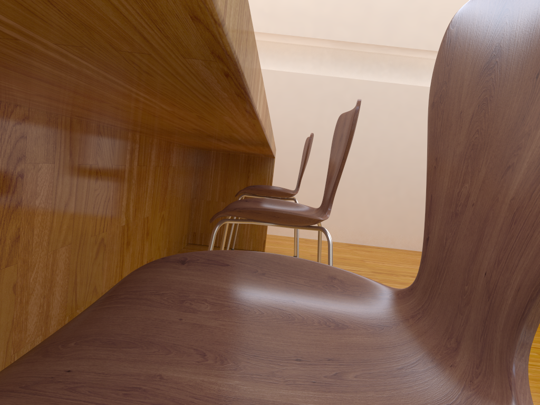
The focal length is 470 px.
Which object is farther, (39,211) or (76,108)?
(39,211)

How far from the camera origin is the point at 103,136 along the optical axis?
1264 millimetres

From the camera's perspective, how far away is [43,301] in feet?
3.38

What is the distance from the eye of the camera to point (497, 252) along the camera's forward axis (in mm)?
297

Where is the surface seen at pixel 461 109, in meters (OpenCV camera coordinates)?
(0.18, -0.09, 0.43)

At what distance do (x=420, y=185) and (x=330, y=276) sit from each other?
10.3 ft

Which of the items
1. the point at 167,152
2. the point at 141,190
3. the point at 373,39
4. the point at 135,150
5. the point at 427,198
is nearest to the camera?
the point at 427,198

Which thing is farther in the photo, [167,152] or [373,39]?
[373,39]

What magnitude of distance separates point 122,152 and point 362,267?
5.30ft

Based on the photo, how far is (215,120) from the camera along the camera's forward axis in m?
0.71

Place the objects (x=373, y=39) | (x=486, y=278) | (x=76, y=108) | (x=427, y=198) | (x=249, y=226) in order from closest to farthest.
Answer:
(x=486, y=278), (x=427, y=198), (x=76, y=108), (x=249, y=226), (x=373, y=39)

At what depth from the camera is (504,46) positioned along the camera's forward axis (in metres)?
0.38

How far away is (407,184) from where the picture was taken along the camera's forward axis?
3461 millimetres

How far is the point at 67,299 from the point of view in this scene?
45.3 inches

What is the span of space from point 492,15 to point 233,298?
0.35 metres

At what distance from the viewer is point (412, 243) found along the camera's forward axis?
3.49 m

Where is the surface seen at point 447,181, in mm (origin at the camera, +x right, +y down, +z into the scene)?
(157, -19, 415)

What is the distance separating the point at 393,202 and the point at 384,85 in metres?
0.86

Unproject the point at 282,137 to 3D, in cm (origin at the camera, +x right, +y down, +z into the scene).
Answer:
(9, -48, 346)

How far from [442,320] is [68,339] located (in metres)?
0.27

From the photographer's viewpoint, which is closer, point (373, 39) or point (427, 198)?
point (427, 198)

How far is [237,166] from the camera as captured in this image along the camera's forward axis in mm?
2714

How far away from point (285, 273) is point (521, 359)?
29 cm
